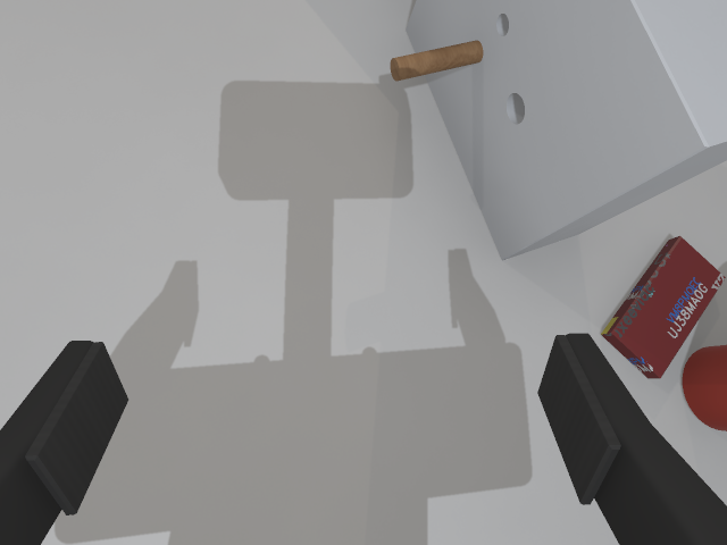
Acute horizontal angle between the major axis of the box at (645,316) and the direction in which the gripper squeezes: 47 degrees
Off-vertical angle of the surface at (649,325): 90 degrees
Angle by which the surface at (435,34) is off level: 90 degrees
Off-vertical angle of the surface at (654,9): 90 degrees
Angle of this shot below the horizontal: 73 degrees
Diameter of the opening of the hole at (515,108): 0.01 m
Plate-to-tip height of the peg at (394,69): 0.03 m
